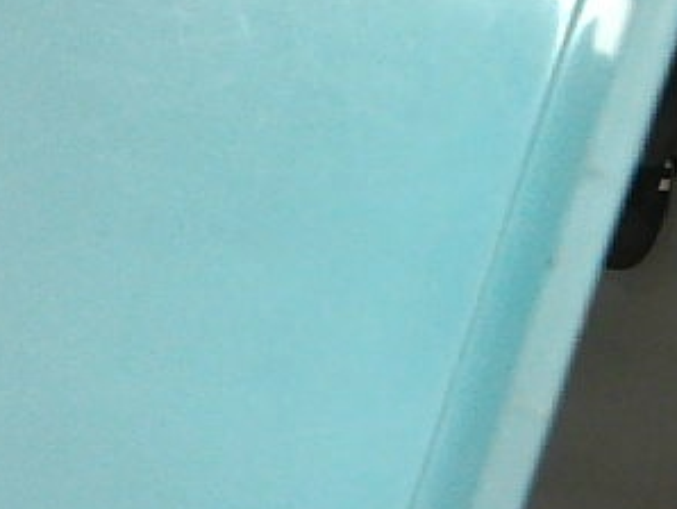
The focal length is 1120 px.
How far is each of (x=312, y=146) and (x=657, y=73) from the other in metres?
0.094

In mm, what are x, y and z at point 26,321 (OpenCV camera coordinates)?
(-58, 13, 211)

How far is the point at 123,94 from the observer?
8.49 inches

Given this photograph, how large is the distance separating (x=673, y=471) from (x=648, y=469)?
28 mm

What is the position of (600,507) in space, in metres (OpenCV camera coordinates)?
(0.292, 0.283, 1.235)

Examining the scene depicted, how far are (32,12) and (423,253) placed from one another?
0.087 metres

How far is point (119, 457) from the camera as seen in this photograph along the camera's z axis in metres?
0.206

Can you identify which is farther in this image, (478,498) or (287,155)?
(287,155)

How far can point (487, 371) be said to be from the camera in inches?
5.89

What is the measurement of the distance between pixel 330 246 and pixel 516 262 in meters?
0.052

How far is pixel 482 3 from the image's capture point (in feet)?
0.684

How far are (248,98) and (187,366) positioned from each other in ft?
0.169

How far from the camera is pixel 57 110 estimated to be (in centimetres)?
21.7

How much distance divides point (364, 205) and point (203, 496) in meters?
0.061

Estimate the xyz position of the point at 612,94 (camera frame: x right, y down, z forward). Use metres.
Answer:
(0.032, -0.018, 0.130)

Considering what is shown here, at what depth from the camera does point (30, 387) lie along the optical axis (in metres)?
0.210

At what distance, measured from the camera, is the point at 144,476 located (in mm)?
206

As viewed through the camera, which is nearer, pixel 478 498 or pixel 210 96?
pixel 478 498

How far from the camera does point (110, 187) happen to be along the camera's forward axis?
21.4 centimetres

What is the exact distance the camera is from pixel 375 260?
0.205 meters
